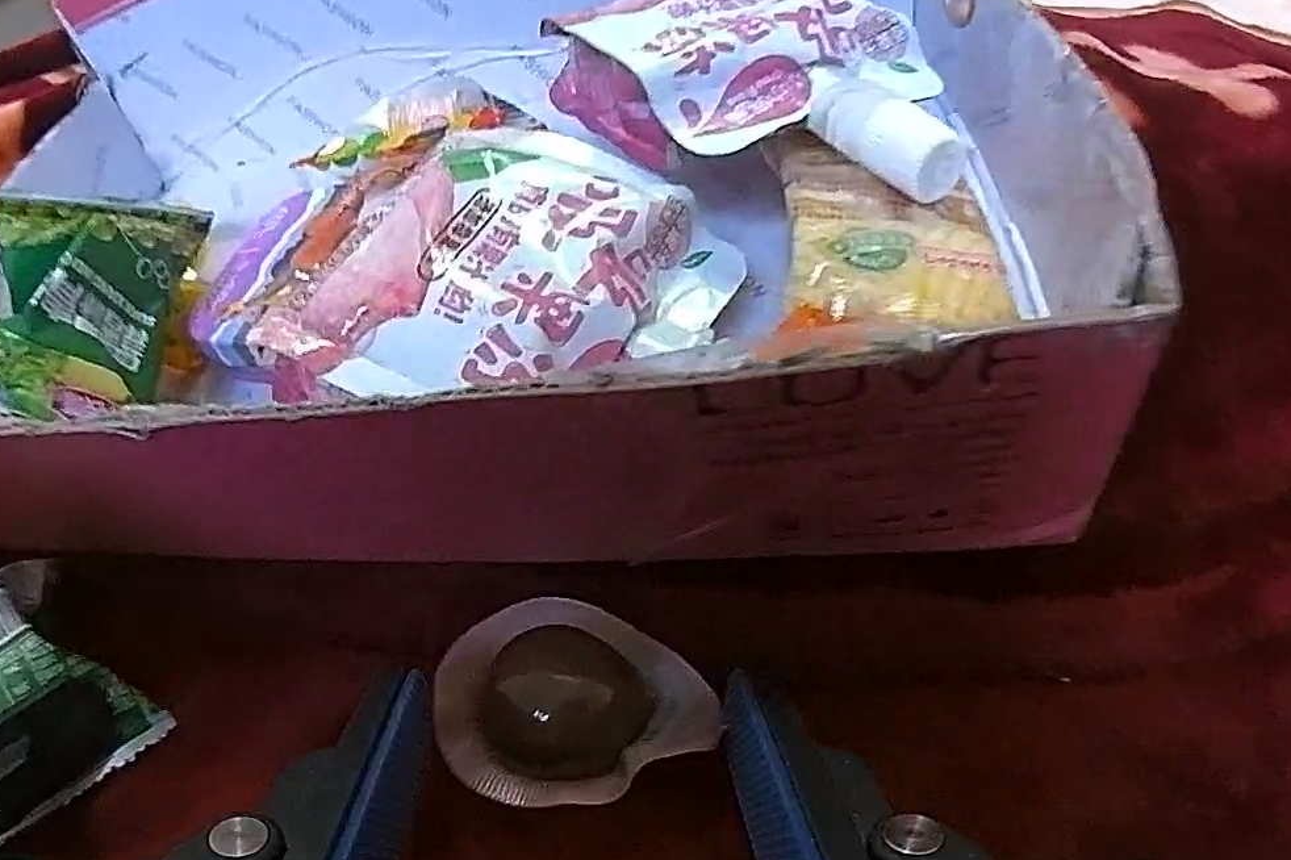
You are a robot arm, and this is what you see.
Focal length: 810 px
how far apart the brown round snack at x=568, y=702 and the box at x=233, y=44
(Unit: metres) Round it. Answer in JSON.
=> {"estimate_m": 0.23}
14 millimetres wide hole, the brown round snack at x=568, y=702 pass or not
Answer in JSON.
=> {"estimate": false}
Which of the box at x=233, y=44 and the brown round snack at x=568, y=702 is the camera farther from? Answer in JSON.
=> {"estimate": "box"}
